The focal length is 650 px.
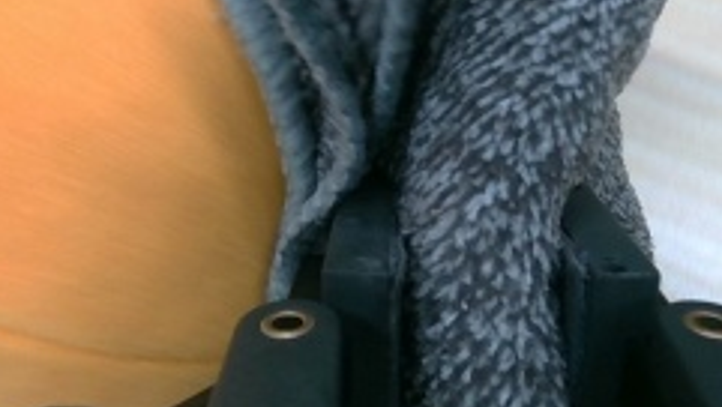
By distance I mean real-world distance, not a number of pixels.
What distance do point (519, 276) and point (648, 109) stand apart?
12.5 centimetres

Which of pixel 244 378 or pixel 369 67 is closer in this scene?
pixel 244 378

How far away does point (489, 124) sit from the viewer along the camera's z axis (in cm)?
7.7

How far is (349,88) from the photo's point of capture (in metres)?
0.09

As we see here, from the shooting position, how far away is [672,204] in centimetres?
16.5

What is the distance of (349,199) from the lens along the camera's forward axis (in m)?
0.09

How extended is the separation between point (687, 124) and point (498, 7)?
0.396 ft

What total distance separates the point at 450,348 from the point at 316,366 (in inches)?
0.71

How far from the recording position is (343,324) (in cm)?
7.3

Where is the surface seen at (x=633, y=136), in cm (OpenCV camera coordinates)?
(7.5, -1.9, 17.4)

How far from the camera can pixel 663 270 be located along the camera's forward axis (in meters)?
0.16

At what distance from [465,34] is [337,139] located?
2.3 cm

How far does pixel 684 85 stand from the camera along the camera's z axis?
0.590ft

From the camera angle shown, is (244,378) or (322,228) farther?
(322,228)

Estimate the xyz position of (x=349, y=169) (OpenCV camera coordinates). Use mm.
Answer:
(-1, -5, 91)

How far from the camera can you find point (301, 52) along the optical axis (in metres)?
0.09

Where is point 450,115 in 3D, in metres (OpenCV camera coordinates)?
(0.011, -0.011, 0.081)

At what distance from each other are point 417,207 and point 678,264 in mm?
106

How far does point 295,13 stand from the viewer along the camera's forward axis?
0.09 m

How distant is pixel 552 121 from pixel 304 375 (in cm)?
4.1
